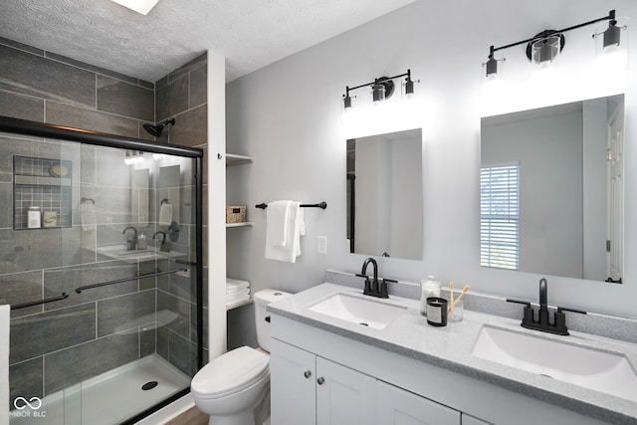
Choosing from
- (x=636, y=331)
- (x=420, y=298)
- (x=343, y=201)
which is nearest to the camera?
(x=636, y=331)

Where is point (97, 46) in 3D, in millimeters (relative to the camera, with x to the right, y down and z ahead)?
(-1473, -1106, 1874)

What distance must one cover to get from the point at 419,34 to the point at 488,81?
47 centimetres

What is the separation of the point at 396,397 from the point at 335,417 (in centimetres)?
32

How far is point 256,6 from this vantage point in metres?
1.50

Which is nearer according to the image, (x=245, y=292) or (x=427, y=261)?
(x=427, y=261)

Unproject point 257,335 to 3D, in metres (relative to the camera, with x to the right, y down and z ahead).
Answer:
(-0.44, 0.89, 2.04)

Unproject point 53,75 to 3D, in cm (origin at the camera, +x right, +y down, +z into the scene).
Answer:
(-185, -96, 196)

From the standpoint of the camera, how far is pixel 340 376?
45.6 inches

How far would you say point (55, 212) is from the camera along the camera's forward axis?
1.50 m

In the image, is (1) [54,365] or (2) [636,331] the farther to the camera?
(1) [54,365]

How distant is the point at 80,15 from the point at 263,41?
39.4 inches

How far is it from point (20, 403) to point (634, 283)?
117 inches

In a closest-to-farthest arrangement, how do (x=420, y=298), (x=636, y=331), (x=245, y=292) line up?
1. (x=636, y=331)
2. (x=420, y=298)
3. (x=245, y=292)

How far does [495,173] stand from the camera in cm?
127

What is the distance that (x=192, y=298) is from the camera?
199cm

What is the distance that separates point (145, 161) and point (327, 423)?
1.77 m

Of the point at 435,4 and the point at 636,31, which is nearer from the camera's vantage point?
the point at 636,31

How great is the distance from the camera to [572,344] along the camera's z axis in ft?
3.25

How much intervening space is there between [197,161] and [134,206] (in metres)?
0.49

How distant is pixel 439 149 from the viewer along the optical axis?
1428 mm

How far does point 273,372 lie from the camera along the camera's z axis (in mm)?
1408

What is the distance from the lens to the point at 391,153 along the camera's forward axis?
159cm
